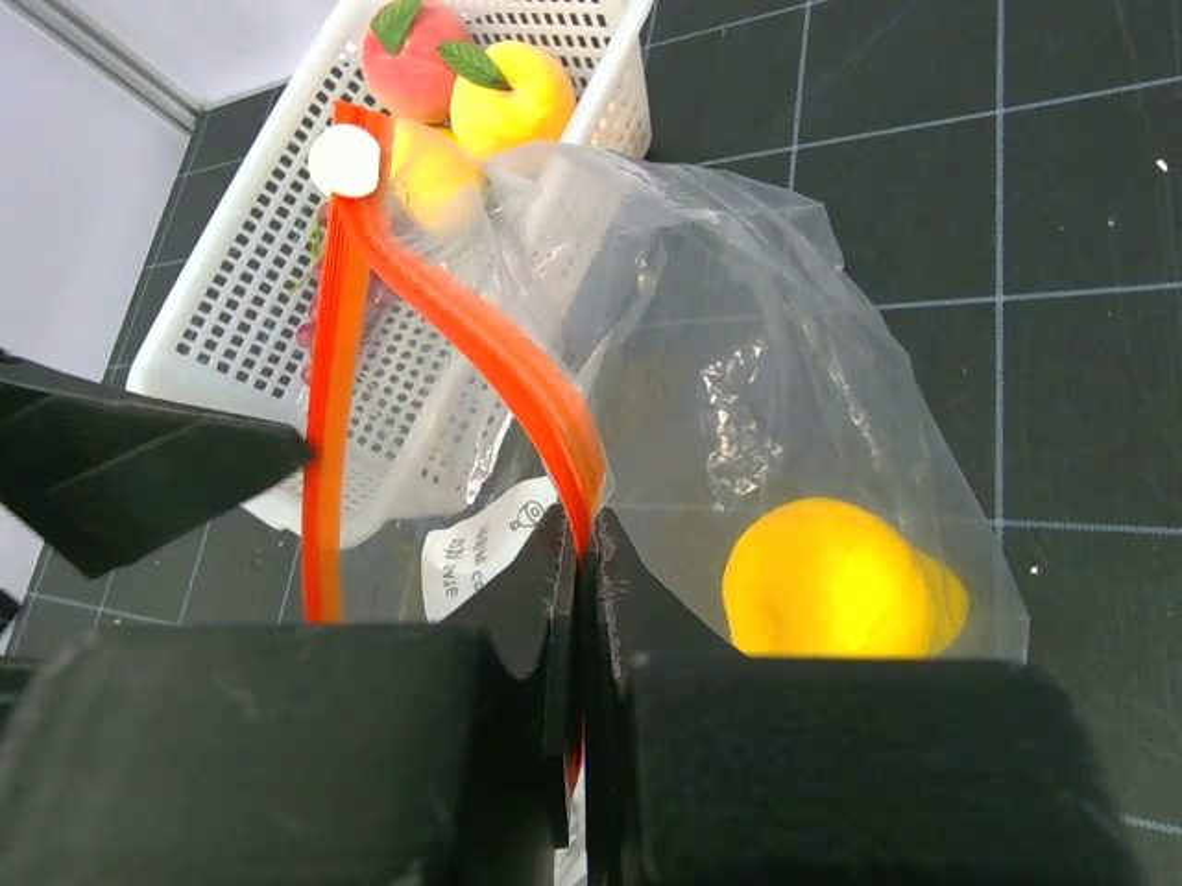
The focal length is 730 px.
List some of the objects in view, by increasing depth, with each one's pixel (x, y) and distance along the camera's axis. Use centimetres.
yellow fruit: [540, 102], 42.2 cm
red peach: [416, 83], 44.8 cm

